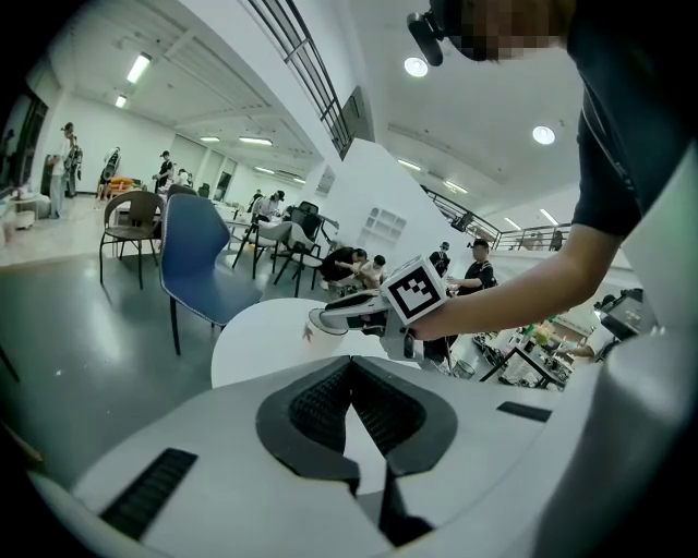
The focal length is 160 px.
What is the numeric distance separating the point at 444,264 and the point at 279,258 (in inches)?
149.81

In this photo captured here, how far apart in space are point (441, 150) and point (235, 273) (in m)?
8.41

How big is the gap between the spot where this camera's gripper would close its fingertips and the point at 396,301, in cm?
12.1

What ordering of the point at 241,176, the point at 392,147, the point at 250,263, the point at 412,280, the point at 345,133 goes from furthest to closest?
the point at 392,147 > the point at 241,176 > the point at 345,133 > the point at 250,263 > the point at 412,280

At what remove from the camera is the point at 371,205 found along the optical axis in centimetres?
450.4

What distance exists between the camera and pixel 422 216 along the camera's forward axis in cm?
445.7

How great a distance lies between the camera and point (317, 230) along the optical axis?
353.0 cm

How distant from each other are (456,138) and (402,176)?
3314 mm

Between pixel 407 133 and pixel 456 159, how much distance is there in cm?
239.7

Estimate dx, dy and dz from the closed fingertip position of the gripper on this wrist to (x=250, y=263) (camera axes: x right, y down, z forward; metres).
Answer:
(-1.629, -0.276, 2.300)

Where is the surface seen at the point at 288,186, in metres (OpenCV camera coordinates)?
(-3.019, -4.375, 7.111)

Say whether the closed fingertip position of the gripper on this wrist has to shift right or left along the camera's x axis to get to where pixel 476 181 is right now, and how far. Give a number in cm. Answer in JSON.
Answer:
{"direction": "right", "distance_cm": 585.2}

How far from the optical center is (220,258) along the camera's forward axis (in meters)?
2.12

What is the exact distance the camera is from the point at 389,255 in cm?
471.5

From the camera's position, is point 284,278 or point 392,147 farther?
point 392,147

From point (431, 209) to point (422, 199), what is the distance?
0.39 m

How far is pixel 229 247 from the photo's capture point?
277.8 cm

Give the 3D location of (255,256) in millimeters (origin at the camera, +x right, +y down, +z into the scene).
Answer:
(-1206, -259, 1911)

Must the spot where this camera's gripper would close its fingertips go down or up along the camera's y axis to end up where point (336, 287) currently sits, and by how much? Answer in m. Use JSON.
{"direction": "down", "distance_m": 0.148}

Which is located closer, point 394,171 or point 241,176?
point 394,171

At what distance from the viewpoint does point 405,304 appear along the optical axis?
0.21 meters

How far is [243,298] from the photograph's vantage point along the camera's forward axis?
807 millimetres

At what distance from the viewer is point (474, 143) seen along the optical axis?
412.2cm

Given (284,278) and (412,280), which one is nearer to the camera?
(412,280)

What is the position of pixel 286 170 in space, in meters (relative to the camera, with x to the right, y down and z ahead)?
(-2.702, -4.470, 5.932)

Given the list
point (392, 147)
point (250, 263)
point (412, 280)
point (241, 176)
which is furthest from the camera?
point (392, 147)

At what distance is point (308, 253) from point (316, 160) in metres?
2.94
